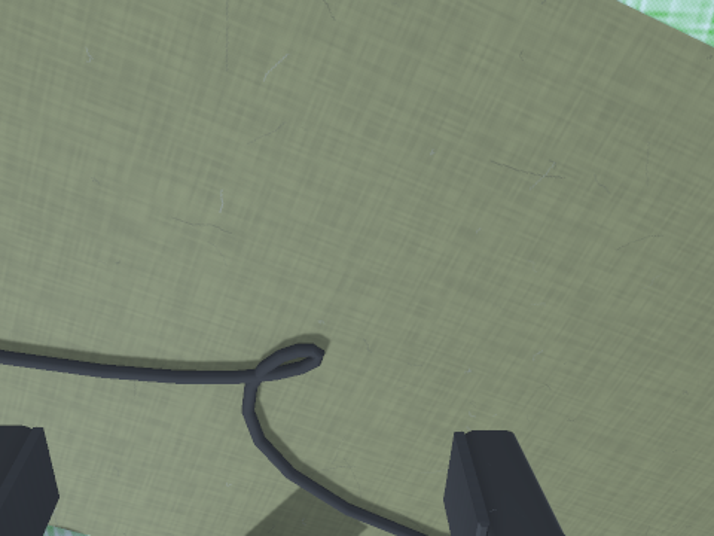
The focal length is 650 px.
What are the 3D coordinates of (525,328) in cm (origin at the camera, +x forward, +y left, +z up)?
(24.9, -6.3, -2.3)

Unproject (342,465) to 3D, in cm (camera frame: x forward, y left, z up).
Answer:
(27.5, 0.6, -8.3)

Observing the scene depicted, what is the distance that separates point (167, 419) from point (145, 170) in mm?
104

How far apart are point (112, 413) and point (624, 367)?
0.203 metres

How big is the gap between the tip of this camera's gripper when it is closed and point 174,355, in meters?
0.133

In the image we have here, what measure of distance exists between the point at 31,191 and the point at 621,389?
231mm

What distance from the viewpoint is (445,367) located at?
25.5 cm

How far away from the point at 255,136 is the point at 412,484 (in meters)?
0.164

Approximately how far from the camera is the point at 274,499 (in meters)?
0.282

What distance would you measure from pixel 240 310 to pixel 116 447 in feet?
0.278

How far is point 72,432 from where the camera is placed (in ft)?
0.852

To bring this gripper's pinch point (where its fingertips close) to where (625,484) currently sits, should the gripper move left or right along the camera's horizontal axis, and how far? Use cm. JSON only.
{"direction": "right", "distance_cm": 13.6}

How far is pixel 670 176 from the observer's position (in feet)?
0.735

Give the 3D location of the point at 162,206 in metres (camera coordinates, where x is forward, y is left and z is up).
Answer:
(0.218, 0.066, 0.021)

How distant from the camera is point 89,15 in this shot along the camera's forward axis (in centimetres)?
19.0

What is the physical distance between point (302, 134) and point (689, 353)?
171 mm

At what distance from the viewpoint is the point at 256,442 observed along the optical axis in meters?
0.261

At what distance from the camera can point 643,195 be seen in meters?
0.227

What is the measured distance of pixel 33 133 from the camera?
20.4cm

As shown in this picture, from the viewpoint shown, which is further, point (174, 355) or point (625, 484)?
point (625, 484)

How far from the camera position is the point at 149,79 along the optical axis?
199 mm
